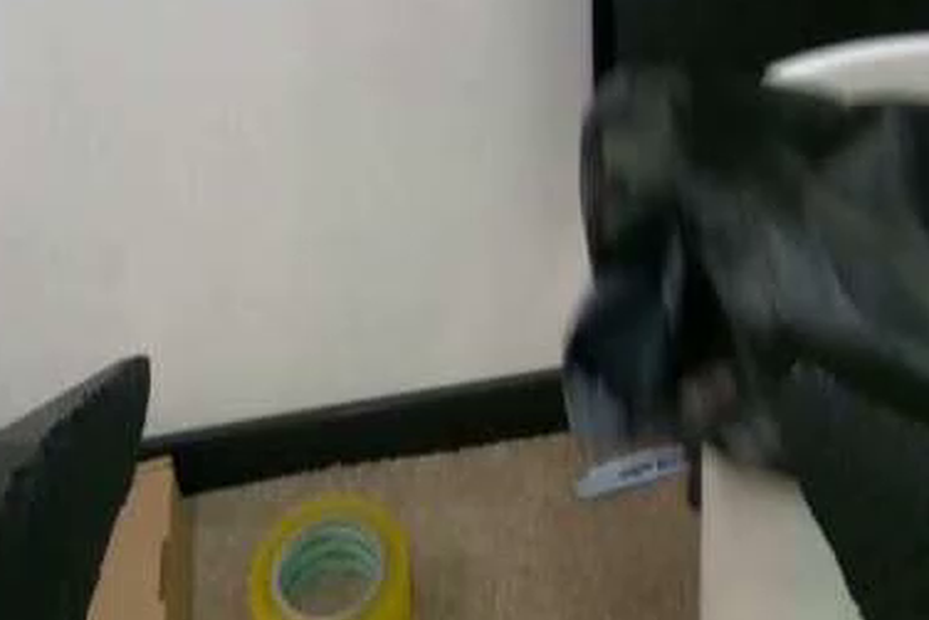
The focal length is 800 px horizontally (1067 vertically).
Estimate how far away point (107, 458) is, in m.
0.112
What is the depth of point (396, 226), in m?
0.639
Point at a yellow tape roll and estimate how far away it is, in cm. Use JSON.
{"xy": [332, 569], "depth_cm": 64.1}
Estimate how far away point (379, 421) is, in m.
0.713
